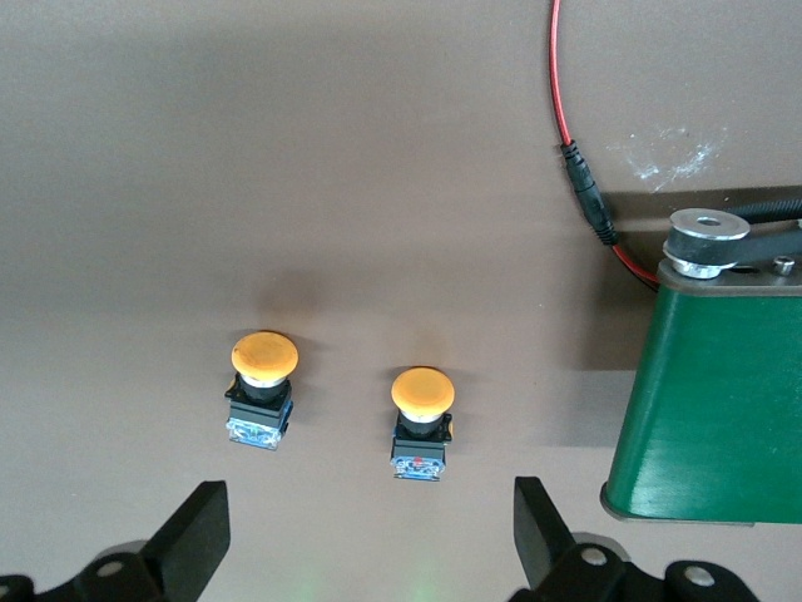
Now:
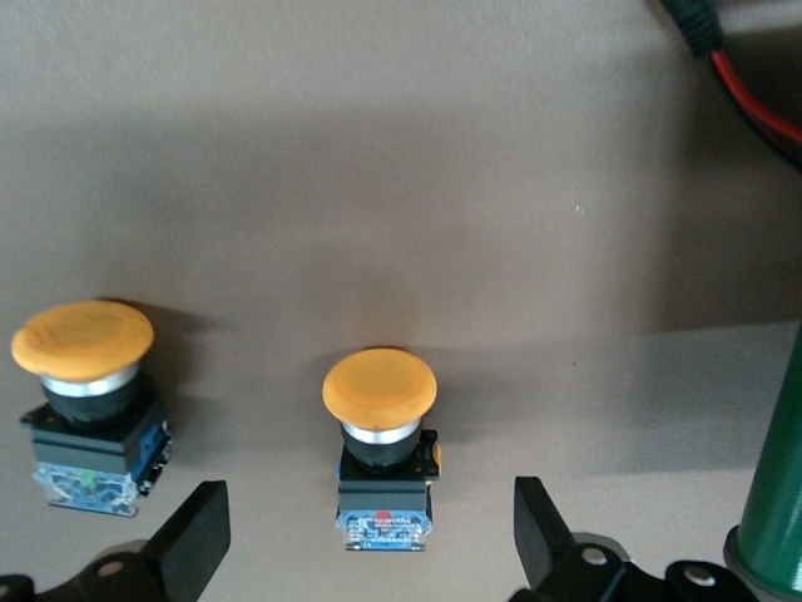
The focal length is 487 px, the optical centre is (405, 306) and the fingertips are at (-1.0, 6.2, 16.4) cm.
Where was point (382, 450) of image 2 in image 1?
[421, 426]
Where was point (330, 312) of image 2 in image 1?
[396, 347]
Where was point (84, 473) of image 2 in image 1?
[253, 425]
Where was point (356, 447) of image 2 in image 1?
[407, 423]
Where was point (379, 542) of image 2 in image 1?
[413, 474]
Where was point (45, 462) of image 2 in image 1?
[233, 417]
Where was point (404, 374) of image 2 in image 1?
[436, 386]
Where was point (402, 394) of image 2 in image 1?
[436, 398]
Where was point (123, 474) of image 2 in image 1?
[275, 428]
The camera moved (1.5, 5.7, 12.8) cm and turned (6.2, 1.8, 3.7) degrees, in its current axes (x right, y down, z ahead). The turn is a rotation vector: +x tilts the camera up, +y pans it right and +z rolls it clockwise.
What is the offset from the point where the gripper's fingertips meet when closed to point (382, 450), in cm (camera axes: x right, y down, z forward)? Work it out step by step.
Same point in image 1: (421, 426)
Lens distortion: small
Corrected for the turn = (421, 426) rotated by (-6.2, -1.8, -3.7) degrees = (416, 483)
Parallax in x = 416 − 382 = 34 px
Pixels from centre = 416 − 405 = 11 px
Depth = (focal length × move right − pixels from centre × move ahead) ÷ parallax = (487 × 1.5 − 11 × 12.8) ÷ 34 = (730.5 − 140.8) ÷ 34 = 589.7 ÷ 34 = 17.3 cm
Right of the camera = (x − centre x) × depth ÷ focal length = (382 − 405) × 17.3 ÷ 487 = -0.8 cm
Down from the camera = (y − centre y) × depth ÷ focal length = (450 − 306) × 17.3 ÷ 487 = 5.1 cm
Offset = (right, down, depth) − fingertips = (-0.8, 5.1, 17.3) − (-1.0, 6.2, 16.4) = (0.2, -1.1, 0.9) cm
Between the fingers? maybe
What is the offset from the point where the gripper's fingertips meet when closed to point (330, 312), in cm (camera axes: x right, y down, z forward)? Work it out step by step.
Same point in image 1: (396, 347)
Lens distortion: small
Corrected for the turn = (396, 347) rotated by (-6.2, -1.8, -3.7) degrees = (385, 402)
Parallax in y = 402 − 312 = 90 px
Pixels from centre = 402 − 306 = 96 px
Depth = (focal length × move down − pixels from centre × move ahead) ÷ parallax = (487 × 5.7 − 96 × 12.8) ÷ 90 = (2775.9 − 1228.8) ÷ 90 = 1547.1 ÷ 90 = 17.2 cm
Right of the camera = (x − centre x) × depth ÷ focal length = (330 − 405) × 17.2 ÷ 487 = -2.6 cm
Down from the camera = (y − centre y) × depth ÷ focal length = (312 − 306) × 17.2 ÷ 487 = 0.2 cm
Offset = (right, down, depth) − fingertips = (-2.6, 0.2, 17.2) − (-1.0, 6.2, 16.4) = (-1.6, -6.0, 0.8) cm
Between the fingers? no
